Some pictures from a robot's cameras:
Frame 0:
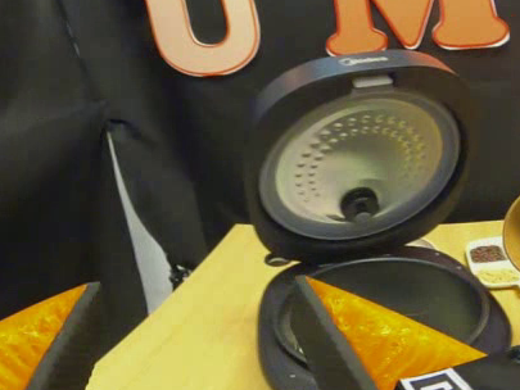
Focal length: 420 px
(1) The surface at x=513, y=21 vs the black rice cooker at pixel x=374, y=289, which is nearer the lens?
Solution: black rice cooker at pixel x=374, y=289
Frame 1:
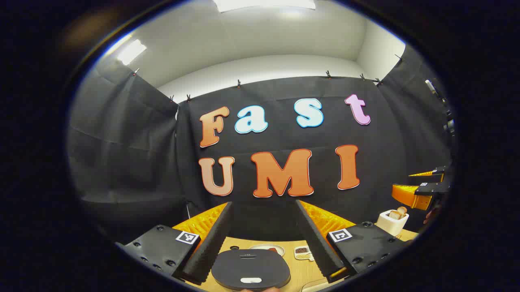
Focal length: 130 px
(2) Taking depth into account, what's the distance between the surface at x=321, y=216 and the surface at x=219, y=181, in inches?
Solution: 33.1
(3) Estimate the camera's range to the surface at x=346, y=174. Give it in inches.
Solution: 23.8
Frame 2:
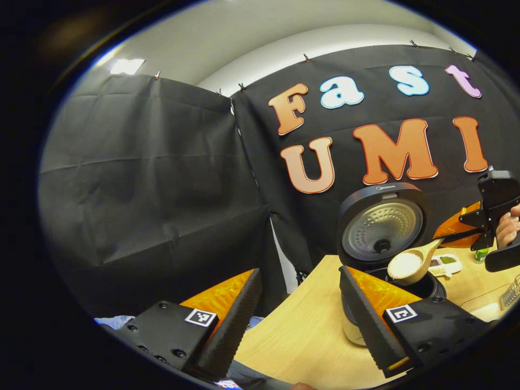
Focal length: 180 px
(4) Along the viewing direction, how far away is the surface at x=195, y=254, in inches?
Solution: 25.6
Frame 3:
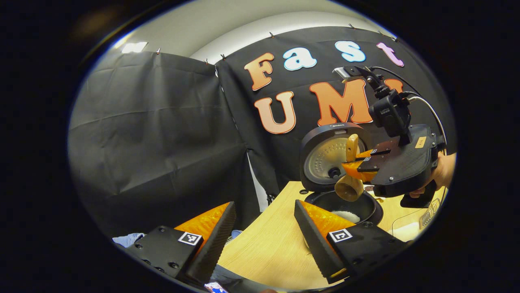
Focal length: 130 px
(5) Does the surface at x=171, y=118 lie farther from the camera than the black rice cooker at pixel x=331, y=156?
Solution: yep
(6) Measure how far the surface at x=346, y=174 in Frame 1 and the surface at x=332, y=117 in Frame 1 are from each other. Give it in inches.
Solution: 16.1
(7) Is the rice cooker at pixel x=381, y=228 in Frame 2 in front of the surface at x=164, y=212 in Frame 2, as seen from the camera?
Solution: yep
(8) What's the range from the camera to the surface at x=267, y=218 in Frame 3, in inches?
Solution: 19.6
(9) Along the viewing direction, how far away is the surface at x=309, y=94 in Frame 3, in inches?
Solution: 27.6
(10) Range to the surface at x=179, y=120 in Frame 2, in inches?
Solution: 29.3
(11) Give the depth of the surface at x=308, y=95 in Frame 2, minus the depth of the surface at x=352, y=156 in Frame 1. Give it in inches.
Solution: 7.3
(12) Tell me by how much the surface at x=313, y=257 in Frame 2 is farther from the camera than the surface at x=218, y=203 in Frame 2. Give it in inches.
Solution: 11.3
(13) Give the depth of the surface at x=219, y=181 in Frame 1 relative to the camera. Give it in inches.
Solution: 33.1
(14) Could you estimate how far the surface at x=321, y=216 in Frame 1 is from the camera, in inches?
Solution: 3.8
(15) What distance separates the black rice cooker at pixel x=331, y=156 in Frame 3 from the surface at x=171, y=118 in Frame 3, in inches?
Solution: 30.0
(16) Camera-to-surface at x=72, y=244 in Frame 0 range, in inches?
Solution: 38.0
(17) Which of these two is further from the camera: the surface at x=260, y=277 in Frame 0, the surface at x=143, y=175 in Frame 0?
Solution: surface at x=143, y=175 in Frame 0
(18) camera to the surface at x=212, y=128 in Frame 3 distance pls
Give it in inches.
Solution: 33.5
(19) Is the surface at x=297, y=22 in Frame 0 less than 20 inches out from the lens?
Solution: nope
